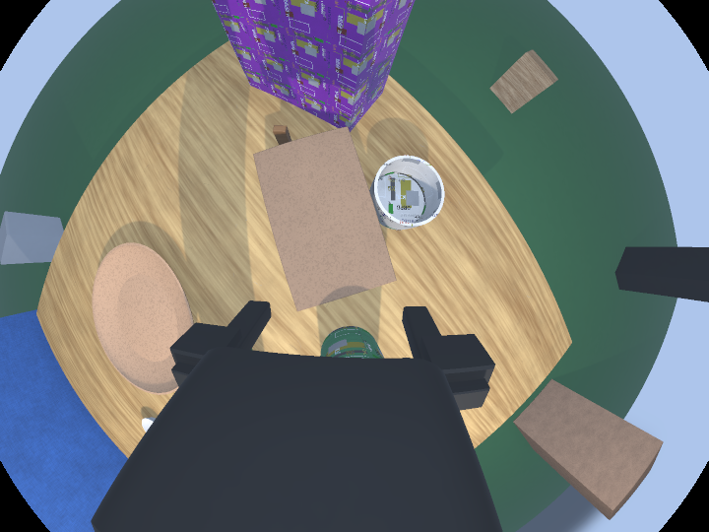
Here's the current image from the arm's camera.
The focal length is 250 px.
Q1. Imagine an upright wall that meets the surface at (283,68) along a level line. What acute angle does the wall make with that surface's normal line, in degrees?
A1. 90

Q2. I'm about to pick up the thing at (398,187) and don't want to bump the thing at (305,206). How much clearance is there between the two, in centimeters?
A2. 0.4

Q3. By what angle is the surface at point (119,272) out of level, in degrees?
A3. 23

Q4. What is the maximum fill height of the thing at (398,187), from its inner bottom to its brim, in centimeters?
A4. 5.2

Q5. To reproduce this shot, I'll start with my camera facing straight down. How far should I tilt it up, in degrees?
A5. 5

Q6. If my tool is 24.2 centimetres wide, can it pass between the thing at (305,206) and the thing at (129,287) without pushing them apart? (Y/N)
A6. N.

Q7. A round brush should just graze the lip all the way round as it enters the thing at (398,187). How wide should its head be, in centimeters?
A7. 7.2

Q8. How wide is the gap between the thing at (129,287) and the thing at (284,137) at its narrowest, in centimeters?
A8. 20.9

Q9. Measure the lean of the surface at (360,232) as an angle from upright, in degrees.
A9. 90

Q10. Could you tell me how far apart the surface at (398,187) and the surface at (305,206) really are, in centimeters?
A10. 12.7

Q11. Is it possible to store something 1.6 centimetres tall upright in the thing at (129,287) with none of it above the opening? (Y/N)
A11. Y.

